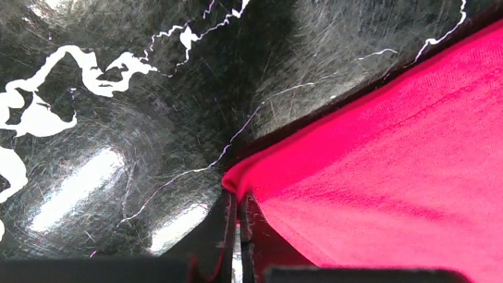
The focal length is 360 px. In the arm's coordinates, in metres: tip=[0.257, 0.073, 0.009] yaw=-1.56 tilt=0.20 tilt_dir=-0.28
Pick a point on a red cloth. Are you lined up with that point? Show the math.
Red cloth: at (419, 177)
Going straight down, the gripper lands at: (239, 201)
Error right in the image: about 0.073 m
Error up in the image: about 0.010 m
Image right, in the arm's axes = (cos(yaw), sin(yaw)) = (cos(-1.56), sin(-1.56)) = (0.011, -1.000)
Image up, in the arm's axes = (-sin(yaw), cos(yaw)) = (1.000, 0.011)
Move = error right * image right + error up * image up = 0.073 * (0.011, -1.000) + 0.010 * (1.000, 0.011) = (0.011, -0.073) m
Target = tip + move = (0.257, 0.073) + (0.011, -0.073) = (0.268, 0.000) m
Distance to move = sqrt(0.011^2 + (-0.073)^2) = 0.074 m
Lined up (within 0.02 m)? 0.074 >= 0.02, so no
